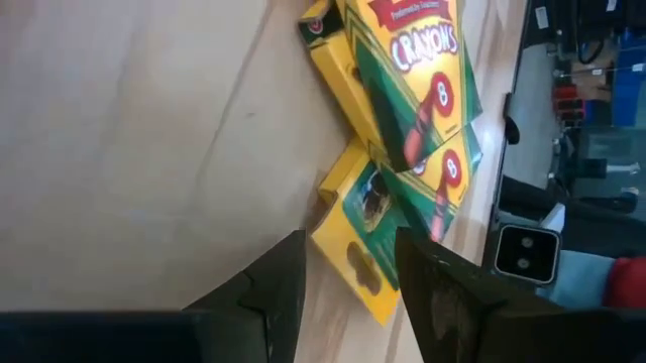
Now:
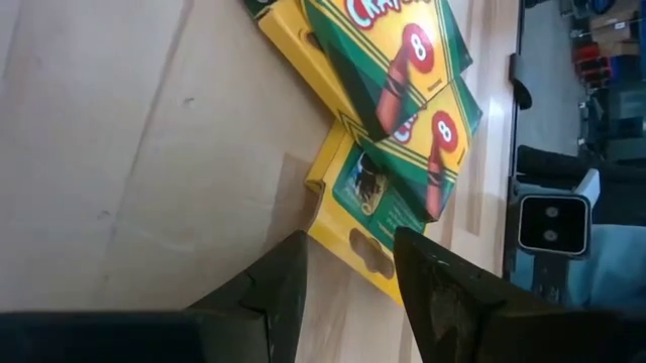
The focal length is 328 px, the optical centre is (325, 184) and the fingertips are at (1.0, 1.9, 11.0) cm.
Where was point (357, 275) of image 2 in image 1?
[349, 287]
